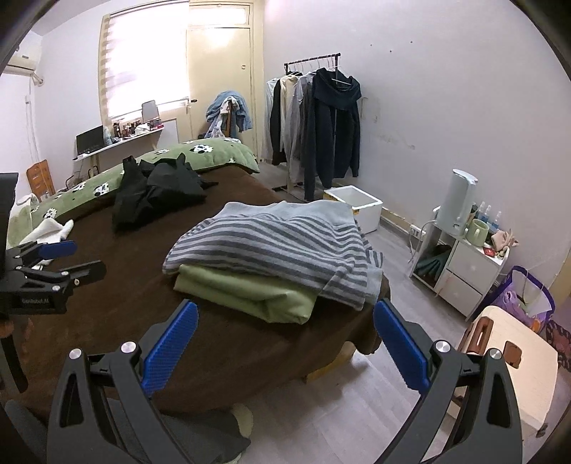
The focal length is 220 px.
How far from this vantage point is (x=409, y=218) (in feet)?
4.01

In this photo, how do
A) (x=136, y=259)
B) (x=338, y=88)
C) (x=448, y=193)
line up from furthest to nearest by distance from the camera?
(x=338, y=88), (x=448, y=193), (x=136, y=259)

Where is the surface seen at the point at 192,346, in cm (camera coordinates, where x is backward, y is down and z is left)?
(-30.9, 17.9, 15.3)

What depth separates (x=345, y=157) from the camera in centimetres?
138.6

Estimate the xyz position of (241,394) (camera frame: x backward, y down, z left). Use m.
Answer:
(-0.323, 0.286, 0.080)

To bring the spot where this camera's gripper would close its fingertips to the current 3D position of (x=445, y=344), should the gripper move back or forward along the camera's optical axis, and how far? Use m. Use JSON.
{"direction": "back", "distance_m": 0.068}

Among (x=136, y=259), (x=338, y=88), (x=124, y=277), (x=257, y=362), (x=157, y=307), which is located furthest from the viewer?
(x=338, y=88)

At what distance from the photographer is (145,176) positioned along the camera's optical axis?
762 millimetres

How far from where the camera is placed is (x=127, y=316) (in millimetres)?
349

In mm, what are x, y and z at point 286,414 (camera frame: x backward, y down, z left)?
(-530, 558, -7)

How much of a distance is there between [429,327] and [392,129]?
3.643 ft

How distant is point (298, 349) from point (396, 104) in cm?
134.1

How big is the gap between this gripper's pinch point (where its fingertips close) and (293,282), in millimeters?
206

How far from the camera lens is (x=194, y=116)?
2.05m

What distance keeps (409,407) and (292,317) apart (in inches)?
25.00

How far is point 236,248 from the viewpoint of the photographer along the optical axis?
348 mm

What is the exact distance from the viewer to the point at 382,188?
4.413 feet

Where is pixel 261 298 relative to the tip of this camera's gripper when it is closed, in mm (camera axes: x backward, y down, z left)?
(-208, 60, 38)

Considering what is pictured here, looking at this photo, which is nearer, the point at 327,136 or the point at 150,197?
the point at 150,197

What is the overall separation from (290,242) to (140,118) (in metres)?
2.38

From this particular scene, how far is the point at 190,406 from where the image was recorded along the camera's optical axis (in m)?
0.28

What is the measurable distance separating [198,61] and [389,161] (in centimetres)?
223.1

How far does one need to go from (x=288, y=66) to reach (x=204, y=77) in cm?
112.3

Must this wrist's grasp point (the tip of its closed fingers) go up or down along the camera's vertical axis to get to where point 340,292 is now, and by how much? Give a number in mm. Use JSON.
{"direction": "down", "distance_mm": 49}

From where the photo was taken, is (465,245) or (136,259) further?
(465,245)

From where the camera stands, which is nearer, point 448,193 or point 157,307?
point 157,307

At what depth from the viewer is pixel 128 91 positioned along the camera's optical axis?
147.6cm
